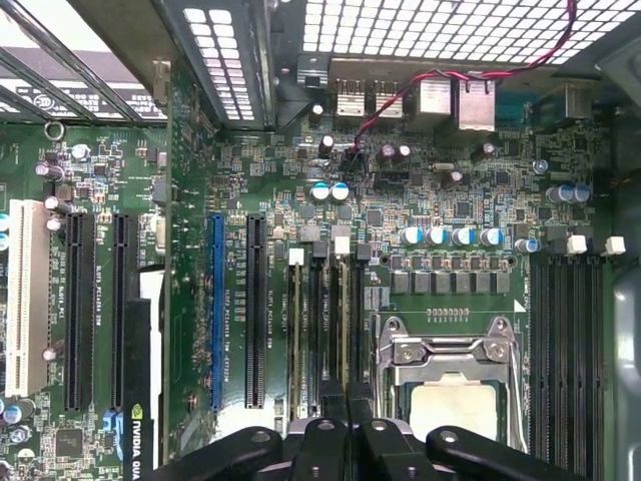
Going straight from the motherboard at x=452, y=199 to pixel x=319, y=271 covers 0.077 metres.
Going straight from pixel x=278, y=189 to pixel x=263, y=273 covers 0.041 metres.
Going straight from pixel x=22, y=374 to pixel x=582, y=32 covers 0.262 metres.
